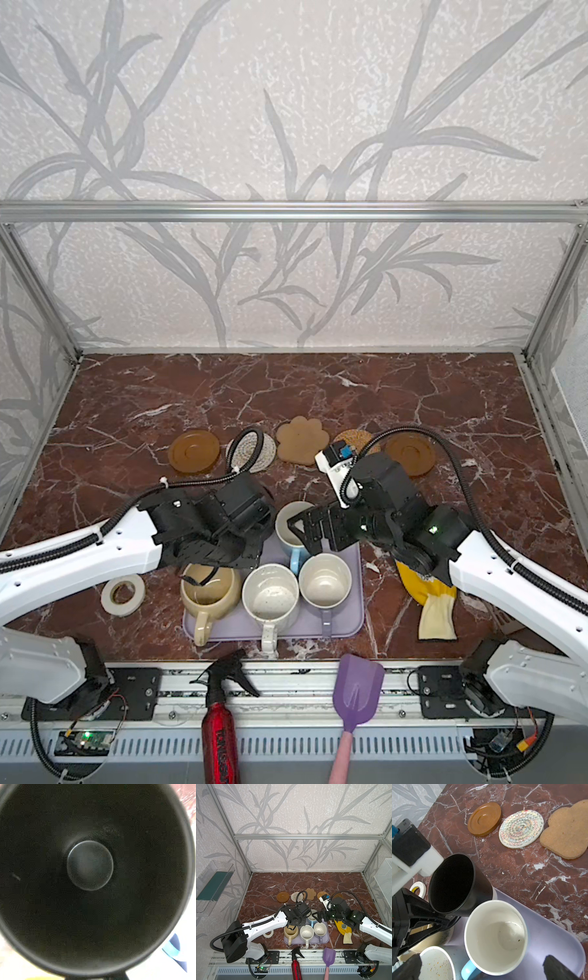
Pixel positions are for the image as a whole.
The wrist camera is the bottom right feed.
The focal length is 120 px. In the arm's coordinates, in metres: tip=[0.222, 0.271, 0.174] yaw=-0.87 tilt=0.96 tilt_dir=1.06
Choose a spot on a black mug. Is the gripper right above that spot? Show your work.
Black mug: at (450, 885)
Spot straight below the gripper: (518, 951)
Offset right in the image ≈ -0.097 m
Offset up in the image ≈ 0.109 m
Image right, in the arm's axes = (cos(yaw), sin(yaw)) = (cos(-0.87), sin(-0.87)) = (0.645, -0.764)
Image up, in the arm's axes = (-sin(yaw), cos(yaw)) = (0.764, 0.645)
Move = offset right * image right + offset up * image up = -0.097 * (0.645, -0.764) + 0.109 * (0.764, 0.645) = (0.021, 0.144) m
Goal = tip + move = (0.222, 0.271) + (0.021, 0.144) = (0.243, 0.415) m
Distance to move = sqrt(0.021^2 + 0.144^2) = 0.146 m
Lined up (within 0.02 m)? 0.146 >= 0.02, so no
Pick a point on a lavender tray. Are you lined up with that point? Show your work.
Lavender tray: at (556, 931)
Spot straight below the gripper: (518, 951)
Offset right in the image ≈ 0.068 m
Offset up in the image ≈ 0.031 m
Image right, in the arm's axes = (cos(yaw), sin(yaw)) = (cos(-0.87), sin(-0.87)) = (0.645, -0.764)
Image up, in the arm's axes = (-sin(yaw), cos(yaw)) = (0.764, 0.645)
Move = offset right * image right + offset up * image up = 0.068 * (0.645, -0.764) + 0.031 * (0.764, 0.645) = (0.068, -0.032) m
Goal = tip + move = (0.222, 0.271) + (0.068, -0.032) = (0.290, 0.239) m
Distance to move = sqrt(0.068^2 + (-0.032)^2) = 0.075 m
Lined up (within 0.02 m)? 0.075 >= 0.02, so no
